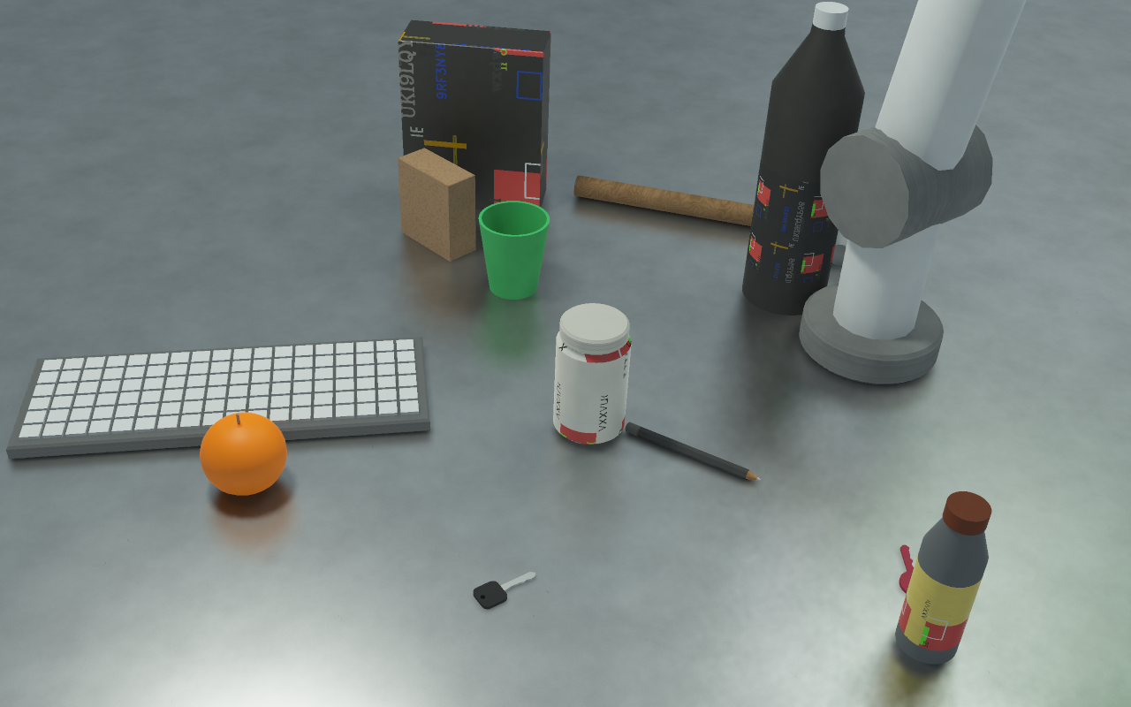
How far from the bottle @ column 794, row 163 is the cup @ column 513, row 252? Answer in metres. 0.29
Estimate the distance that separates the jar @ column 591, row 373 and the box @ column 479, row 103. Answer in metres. 0.44
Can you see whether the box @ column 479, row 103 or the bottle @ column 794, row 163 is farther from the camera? box
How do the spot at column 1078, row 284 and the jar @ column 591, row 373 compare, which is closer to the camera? jar @ column 591, row 373
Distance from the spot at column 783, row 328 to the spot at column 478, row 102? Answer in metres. 0.42
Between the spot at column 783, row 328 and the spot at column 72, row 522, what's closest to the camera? spot at column 72, row 522
